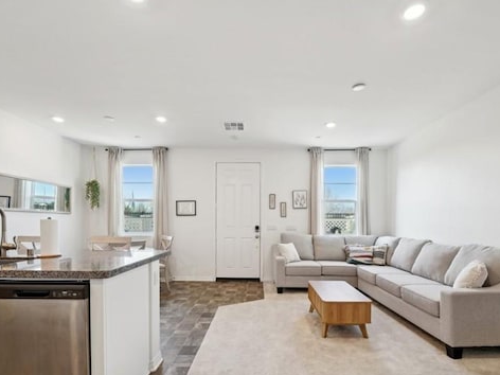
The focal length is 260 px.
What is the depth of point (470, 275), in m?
2.520
